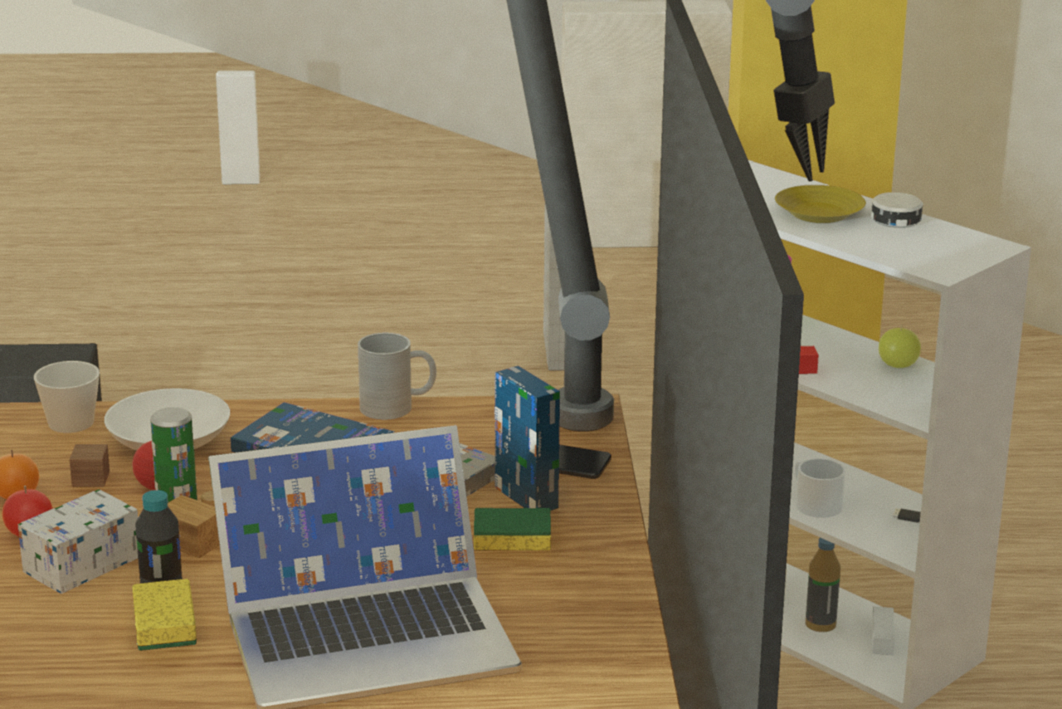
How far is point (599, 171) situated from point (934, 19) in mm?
952

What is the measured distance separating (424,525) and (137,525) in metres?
0.347

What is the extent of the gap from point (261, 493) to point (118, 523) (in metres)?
0.203

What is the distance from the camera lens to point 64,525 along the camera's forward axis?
8.596ft

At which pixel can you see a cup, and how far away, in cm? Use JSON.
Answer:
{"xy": [68, 394], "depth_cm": 296.5}

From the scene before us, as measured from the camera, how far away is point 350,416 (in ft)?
10.021

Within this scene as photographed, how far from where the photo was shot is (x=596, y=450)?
9.663 ft

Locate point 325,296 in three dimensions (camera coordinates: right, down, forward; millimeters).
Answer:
(-513, -144, 5348)

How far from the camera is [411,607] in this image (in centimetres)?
256.2

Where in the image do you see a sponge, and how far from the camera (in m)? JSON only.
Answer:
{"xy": [164, 614], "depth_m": 2.509}

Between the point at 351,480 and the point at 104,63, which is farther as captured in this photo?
the point at 104,63

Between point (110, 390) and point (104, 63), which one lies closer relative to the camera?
point (110, 390)

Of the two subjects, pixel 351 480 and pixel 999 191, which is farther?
pixel 999 191

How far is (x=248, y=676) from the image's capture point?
242.9 cm

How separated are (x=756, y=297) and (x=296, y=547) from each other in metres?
0.736

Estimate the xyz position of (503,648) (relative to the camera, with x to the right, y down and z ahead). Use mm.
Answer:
(-32, 340, 2480)

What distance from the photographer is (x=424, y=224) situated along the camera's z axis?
580.4 cm

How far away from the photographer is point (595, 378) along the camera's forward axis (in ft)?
9.854

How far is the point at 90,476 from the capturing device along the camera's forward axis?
2.849m
